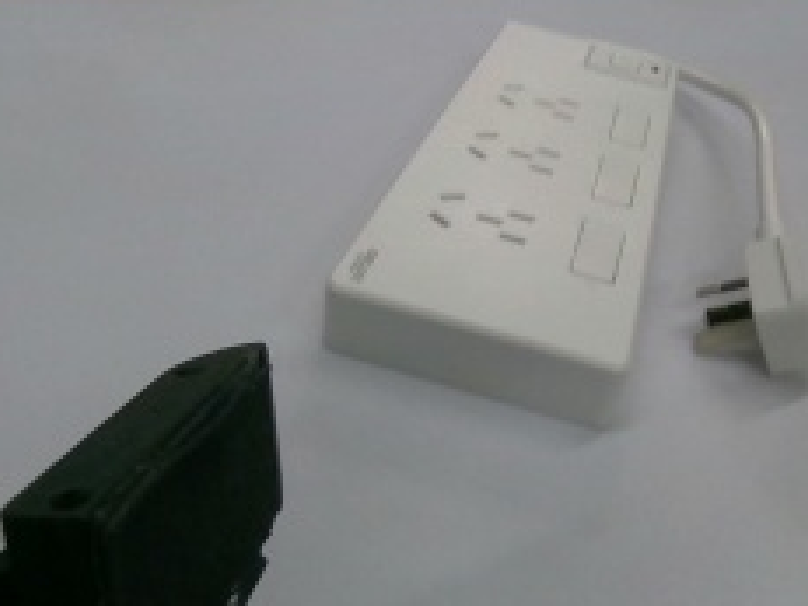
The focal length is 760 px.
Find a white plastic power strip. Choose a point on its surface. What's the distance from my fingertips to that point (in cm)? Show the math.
Where the fingertips would meet: pixel (579, 383), depth ≈ 11.4 cm
White plastic power strip: pixel (484, 285), depth ≈ 21.6 cm
Ahead = object depth - fingertip depth = 21.6 - 11.4 = 10.2 cm
Right of the fingertips ≈ -1.8 cm
Down from the fingertips ≈ -2.1 cm
Total distance = sqrt(ahead^2 + right^2 + down^2) = sqrt(10.2^2 + (-1.8)^2 + (-2.1)^2) = 10.6 cm
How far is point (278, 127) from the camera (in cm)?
30.4
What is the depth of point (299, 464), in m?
0.192
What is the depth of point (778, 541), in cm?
19.9
